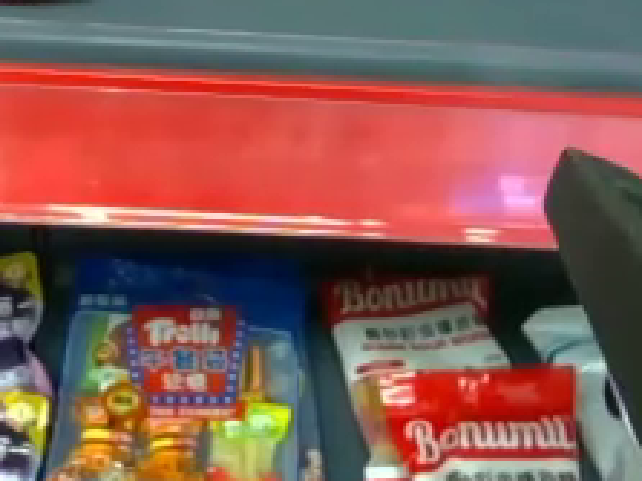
Input: Point (x=344, y=410) and point (x=122, y=73): which one is nearer to the camera?
A. point (x=344, y=410)
B. point (x=122, y=73)
Output: B. point (x=122, y=73)
Input: So how far is point (x=79, y=295) from point (x=122, y=73)?
A. 22.2cm
B. 37.3cm
C. 13.2cm
Output: B. 37.3cm
Input: For point (x=79, y=295) and point (x=154, y=73), which is farther from the camera?
A. point (x=79, y=295)
B. point (x=154, y=73)
Output: A. point (x=79, y=295)
Input: Does point (x=378, y=419) appear closer to the camera than point (x=341, y=217) in this picture?
A. Yes
B. No
Output: B. No
Input: For this image, determine the depth of point (x=577, y=473).
A. 16.9cm
B. 30.4cm
C. 54.7cm
Output: C. 54.7cm
Input: How far do you reckon point (x=577, y=473) is from point (x=154, y=73)?
A. 26.7cm
B. 41.7cm
C. 65.0cm
D. 101.6cm
Output: B. 41.7cm
Input: I want to know how far point (x=344, y=410) is from point (x=378, y=419).
A. 1.1cm
B. 2.2cm
Output: B. 2.2cm
